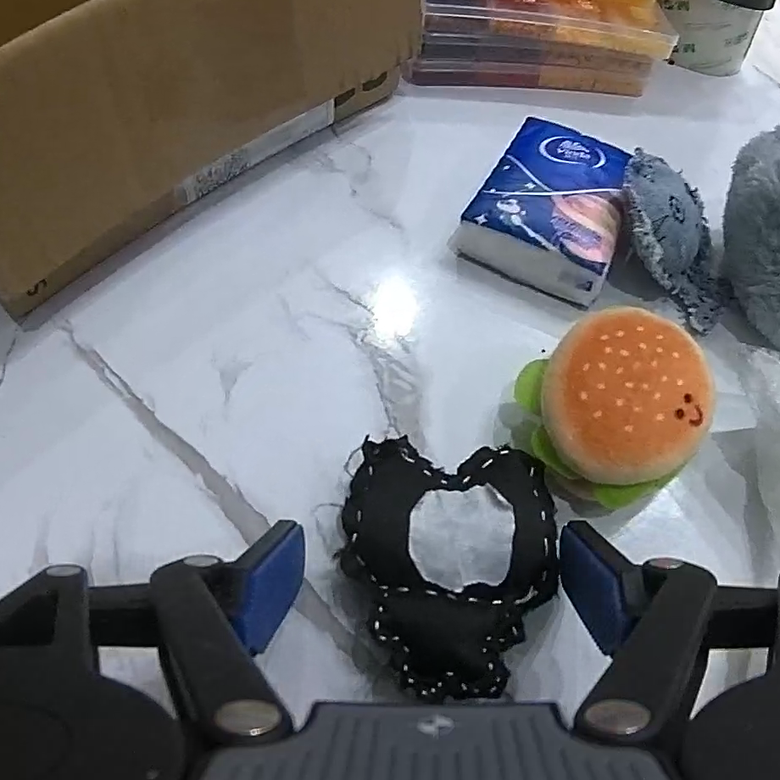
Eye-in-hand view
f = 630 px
Let me know whether the blue tissue pack at <541, 220> exceeds 4 inches in width. Return a boolean.
=> false
How far from the camera would you say the blue tissue pack at <541, 220> is? Reply in plain English.
=> It's 8.2 inches away.
